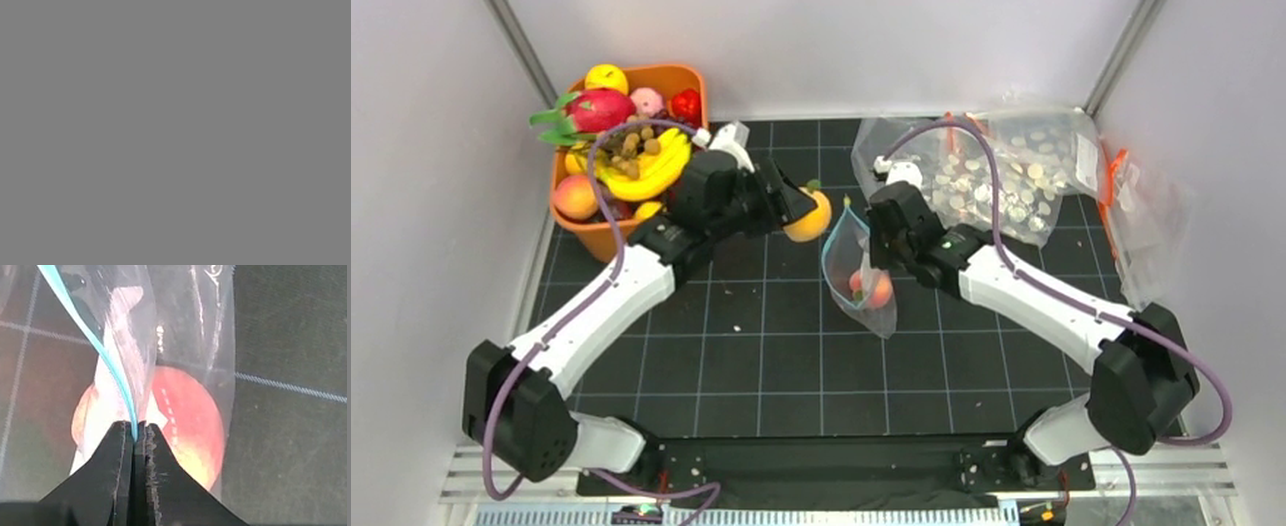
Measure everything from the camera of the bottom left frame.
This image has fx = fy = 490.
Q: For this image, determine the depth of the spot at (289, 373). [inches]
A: Estimated at 11.0 in.
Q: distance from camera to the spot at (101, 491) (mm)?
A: Looks like 90 mm.
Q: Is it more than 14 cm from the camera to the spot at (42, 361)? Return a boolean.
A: True
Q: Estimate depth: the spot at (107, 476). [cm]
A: Depth: 9.8 cm.
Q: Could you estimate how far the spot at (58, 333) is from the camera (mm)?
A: 283 mm.
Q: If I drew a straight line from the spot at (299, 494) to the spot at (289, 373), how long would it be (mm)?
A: 69 mm
